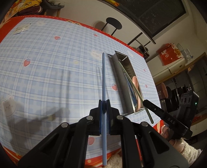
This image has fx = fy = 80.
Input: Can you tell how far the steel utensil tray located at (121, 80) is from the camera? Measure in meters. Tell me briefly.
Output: Close to 0.324 m.
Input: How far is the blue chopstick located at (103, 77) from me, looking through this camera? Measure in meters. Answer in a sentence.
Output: I'd say 0.155 m.
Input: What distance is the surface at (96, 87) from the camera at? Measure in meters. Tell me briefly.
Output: 0.262 m.
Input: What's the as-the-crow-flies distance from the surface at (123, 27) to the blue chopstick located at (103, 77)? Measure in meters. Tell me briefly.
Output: 1.370 m
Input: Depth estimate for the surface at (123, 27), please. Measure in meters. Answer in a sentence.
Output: The surface at (123, 27) sits about 1.096 m away.
